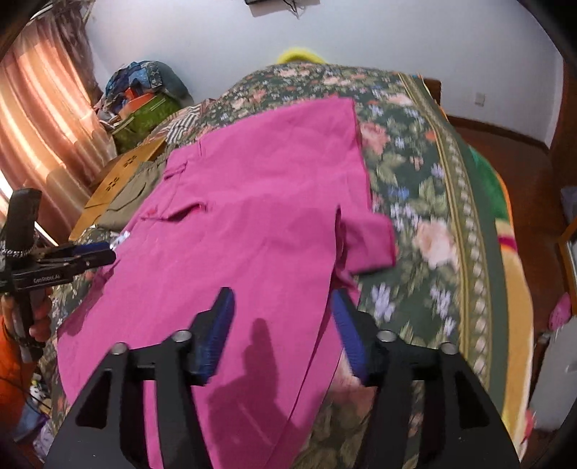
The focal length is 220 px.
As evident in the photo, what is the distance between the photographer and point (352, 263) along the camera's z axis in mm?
173

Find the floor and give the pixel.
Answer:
[519,169]

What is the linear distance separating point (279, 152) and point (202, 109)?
34.24 inches

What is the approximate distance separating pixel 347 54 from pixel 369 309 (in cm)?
144.7

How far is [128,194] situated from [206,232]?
283mm

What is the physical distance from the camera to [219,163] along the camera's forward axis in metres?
0.28

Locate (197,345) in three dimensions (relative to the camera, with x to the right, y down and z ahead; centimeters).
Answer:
(-3.1, 3.9, 7.1)

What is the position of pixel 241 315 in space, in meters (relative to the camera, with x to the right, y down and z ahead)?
(-0.029, 0.054, 0.150)

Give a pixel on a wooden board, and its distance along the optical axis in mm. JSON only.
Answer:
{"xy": [119, 180], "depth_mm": 658}

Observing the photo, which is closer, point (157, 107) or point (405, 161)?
point (405, 161)

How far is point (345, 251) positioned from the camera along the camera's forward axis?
17.3cm

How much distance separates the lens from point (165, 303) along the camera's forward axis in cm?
16.6

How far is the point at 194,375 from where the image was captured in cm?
6.0

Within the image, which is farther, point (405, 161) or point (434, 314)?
point (405, 161)

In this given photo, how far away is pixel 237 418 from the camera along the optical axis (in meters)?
0.10

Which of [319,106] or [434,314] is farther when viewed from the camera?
[319,106]

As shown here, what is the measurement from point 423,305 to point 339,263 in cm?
8.2

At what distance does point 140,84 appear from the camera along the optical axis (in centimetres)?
106.5

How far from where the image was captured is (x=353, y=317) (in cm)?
8.8
